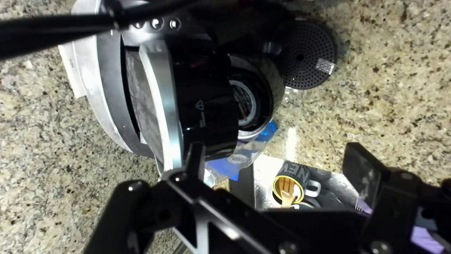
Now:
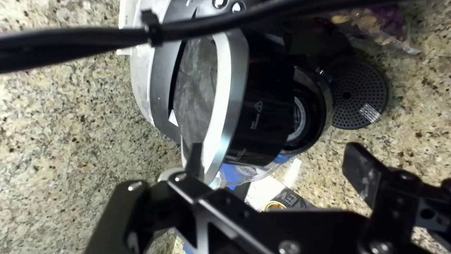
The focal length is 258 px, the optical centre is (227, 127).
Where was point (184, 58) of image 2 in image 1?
[129, 83]
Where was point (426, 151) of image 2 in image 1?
[388, 81]
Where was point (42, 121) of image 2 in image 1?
[30, 185]
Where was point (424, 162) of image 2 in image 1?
[389, 92]
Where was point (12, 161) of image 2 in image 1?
[18, 232]
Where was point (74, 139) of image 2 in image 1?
[68, 191]
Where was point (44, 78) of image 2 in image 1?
[16, 146]
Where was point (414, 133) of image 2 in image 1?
[372, 69]
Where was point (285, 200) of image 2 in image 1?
[288, 171]
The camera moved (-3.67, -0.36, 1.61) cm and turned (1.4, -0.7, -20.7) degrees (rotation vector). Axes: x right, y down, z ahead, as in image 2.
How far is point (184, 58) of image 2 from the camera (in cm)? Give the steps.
Match in image 1: (129, 83)
Lens distortion: small
Corrected for the turn = (129, 83) rotated by (-1.4, 0.7, 20.7) degrees = (154, 59)
Disparity in x = 154 - 184 = -30 px
Pixels from centre = 154 - 227 = -73 px
Depth = (focal length * move right - pixels from centre * move ahead) / disparity = (258 * (-3.67) - (-73) * 1.61) / (-30) = (-946.86 - (-117.53)) / (-30) = -829.33 / (-30) = 27.6 cm
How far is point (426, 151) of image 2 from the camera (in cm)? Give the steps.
Match in image 1: (388, 81)
Lens distortion: small
Corrected for the turn = (388, 81) rotated by (-1.4, 0.7, 20.7) degrees = (397, 148)
Disparity in x = 397 - 426 = -29 px
Pixels from centre = 397 - 227 = 170 px
Depth = (focal length * move right - pixels from centre * move ahead) / disparity = (258 * (-3.67) - 170 * 1.61) / (-29) = (-946.86 - 273.7) / (-29) = -1220.56 / (-29) = 42.1 cm
